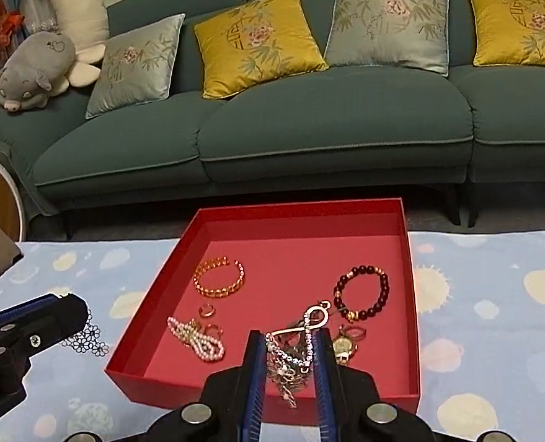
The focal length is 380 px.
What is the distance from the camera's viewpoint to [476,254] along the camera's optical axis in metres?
0.365

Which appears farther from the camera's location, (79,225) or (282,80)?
(79,225)

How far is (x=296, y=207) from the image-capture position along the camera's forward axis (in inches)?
16.95

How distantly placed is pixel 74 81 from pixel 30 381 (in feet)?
4.683

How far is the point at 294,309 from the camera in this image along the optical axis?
35.9 centimetres

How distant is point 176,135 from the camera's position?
102.9 centimetres

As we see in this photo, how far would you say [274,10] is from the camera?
1.221 m

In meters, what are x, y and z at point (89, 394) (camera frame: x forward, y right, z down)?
(0.309, -0.178, 0.164)

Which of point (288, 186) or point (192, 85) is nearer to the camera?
point (288, 186)

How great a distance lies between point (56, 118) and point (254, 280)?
1325mm

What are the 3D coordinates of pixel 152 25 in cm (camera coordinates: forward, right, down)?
(136.3, -49.6, -80.6)

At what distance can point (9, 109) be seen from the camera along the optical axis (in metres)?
1.142

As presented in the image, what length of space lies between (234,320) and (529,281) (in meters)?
0.299

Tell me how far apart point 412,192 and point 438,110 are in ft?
1.388

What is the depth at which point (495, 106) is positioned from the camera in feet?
2.589

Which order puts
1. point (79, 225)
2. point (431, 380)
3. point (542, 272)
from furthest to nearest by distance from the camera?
point (79, 225), point (542, 272), point (431, 380)

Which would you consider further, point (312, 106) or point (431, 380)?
point (312, 106)

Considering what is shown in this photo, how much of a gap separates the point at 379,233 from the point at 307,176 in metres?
0.586

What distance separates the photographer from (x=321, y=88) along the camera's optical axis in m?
1.024

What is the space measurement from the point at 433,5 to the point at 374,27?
0.225 metres

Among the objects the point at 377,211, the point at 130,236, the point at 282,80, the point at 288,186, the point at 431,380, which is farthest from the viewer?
the point at 130,236

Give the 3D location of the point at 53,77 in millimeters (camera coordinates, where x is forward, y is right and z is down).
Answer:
(1230, -852, -564)

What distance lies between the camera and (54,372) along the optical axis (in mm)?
338
